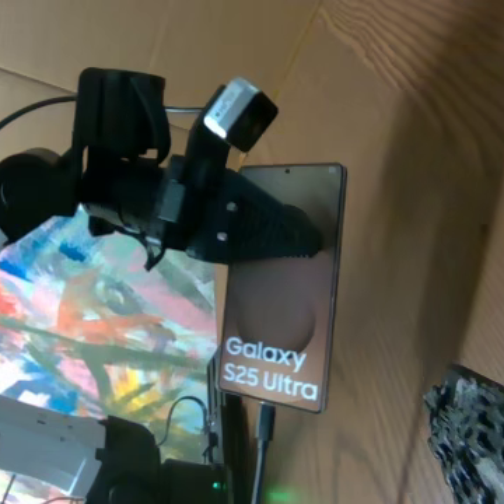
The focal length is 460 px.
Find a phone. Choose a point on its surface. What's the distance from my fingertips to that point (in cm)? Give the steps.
Where the fingertips would meet: pixel (189, 416), depth ≈ 9.5 cm
Phone: pixel (283, 289), depth ≈ 30.2 cm
Ahead = object depth - fingertip depth = 30.2 - 9.5 = 20.7 cm
Right of the fingertips ≈ 6.2 cm
Down from the fingertips ≈ -0.9 cm
Distance = sqrt(ahead^2 + right^2 + down^2) = sqrt(20.7^2 + 6.2^2 + (-0.9)^2) = 21.6 cm
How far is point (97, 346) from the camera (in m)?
1.232
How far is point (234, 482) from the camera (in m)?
0.487
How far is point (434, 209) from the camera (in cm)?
32.8
